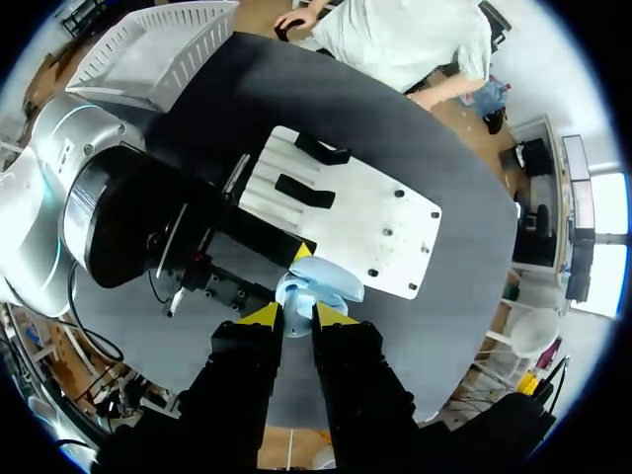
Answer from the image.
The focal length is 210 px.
| distance camera to the plate at x=365, y=217 (cm) | 27.7 |
| distance from camera to point x=475, y=175 (cm) | 32.9 |
| camera depth of point x=321, y=93 (cm) | 27.5 |
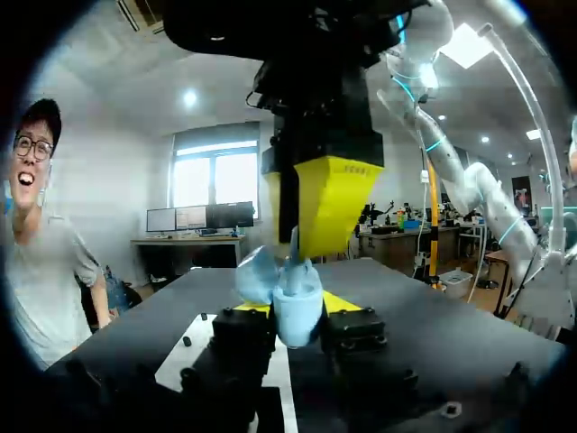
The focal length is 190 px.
| distance camera to point x=158, y=226 (cm) | 223.2 |
| distance from camera to point x=411, y=222 (cm) | 175.0 |
| camera depth of point x=154, y=182 (cm) | 251.1 |
